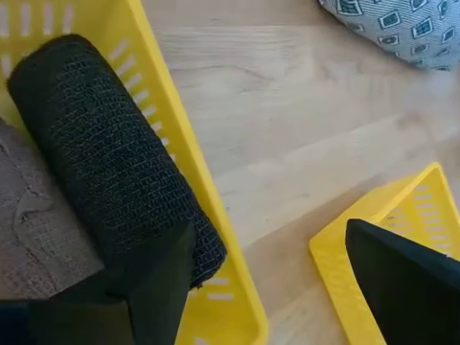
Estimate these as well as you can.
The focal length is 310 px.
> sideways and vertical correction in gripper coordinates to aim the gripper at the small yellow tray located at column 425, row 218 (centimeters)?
Right: 13.6 cm, then down: 6.1 cm
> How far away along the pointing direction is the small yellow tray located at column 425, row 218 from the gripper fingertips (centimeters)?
12.3 cm
